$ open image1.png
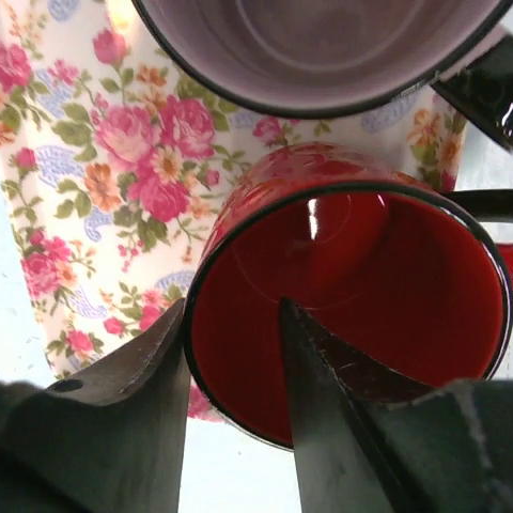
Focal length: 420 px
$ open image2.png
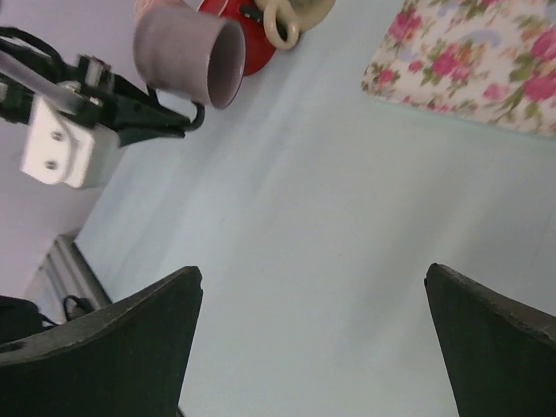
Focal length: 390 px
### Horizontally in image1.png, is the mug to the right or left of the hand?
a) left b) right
b

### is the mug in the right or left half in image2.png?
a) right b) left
b

